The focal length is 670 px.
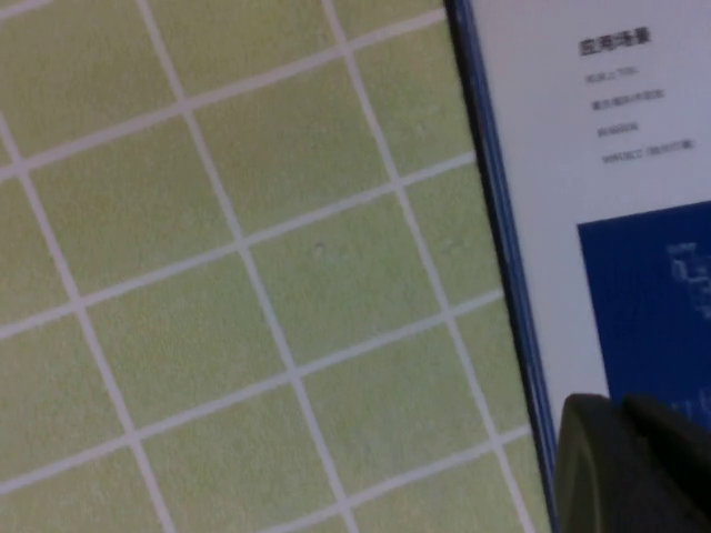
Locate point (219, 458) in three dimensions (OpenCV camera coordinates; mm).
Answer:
(-43, 60, 221)

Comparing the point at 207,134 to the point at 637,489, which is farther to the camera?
the point at 207,134

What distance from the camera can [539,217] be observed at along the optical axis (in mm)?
228

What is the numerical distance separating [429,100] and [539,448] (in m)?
0.124

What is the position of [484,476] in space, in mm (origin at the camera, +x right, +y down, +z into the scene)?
(45, 68, 227)

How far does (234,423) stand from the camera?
222 millimetres

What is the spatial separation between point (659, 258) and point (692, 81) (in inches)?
2.44

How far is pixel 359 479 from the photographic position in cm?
22.4

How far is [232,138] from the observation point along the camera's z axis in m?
0.223

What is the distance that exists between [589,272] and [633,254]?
0.66 inches

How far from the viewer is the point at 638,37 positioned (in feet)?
0.759

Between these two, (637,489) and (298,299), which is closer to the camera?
(637,489)

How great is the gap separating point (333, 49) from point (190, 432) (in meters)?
0.136

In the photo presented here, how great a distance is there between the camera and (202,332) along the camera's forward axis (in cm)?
22.1

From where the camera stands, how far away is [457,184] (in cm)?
22.8

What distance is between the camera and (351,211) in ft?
0.739

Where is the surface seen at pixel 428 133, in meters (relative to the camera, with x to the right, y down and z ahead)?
(0.026, -0.048, 0.227)

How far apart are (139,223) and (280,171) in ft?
0.162

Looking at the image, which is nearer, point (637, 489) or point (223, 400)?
point (637, 489)

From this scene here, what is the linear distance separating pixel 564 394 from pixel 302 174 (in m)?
0.116

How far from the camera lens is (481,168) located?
0.227 meters
